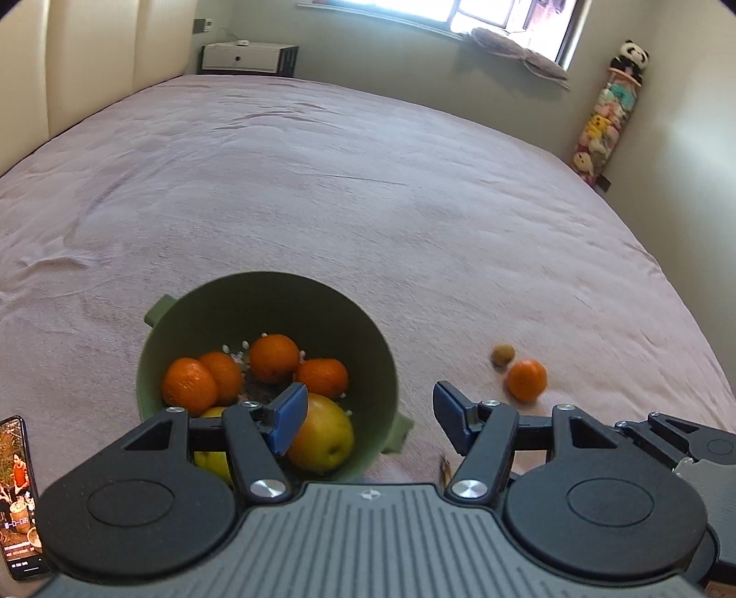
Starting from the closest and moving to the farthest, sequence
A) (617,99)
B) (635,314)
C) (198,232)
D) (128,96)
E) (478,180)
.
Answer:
(198,232), (635,314), (478,180), (128,96), (617,99)

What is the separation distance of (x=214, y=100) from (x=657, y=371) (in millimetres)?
1359

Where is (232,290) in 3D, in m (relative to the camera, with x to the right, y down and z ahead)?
(-0.118, -0.015, 0.282)

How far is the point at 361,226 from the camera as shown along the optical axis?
1.705 ft

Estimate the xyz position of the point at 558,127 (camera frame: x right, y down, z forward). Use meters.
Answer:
(1.332, -1.274, 1.921)

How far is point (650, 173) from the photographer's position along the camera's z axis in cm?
149.2

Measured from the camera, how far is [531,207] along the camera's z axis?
76.3 centimetres

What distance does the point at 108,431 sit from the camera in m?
0.222

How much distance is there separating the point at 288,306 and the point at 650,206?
2.259 meters

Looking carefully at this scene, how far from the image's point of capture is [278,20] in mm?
1518

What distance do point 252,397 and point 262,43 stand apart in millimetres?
2159

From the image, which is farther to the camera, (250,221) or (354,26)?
(354,26)

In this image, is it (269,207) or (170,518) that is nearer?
(170,518)

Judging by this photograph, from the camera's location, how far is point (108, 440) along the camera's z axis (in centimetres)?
21.7

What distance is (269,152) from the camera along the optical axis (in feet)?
2.137

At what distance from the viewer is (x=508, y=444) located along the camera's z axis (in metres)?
0.078

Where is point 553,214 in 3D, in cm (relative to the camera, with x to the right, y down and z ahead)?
(47.7, -24.2, 78.0)

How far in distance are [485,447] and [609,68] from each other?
2.707 meters

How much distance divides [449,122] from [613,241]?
0.778 m

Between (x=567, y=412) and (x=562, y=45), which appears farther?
(x=562, y=45)

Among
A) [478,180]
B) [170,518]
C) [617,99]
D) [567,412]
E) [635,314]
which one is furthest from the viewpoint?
[617,99]

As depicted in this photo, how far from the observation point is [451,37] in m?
1.595

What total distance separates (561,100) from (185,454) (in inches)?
103.73
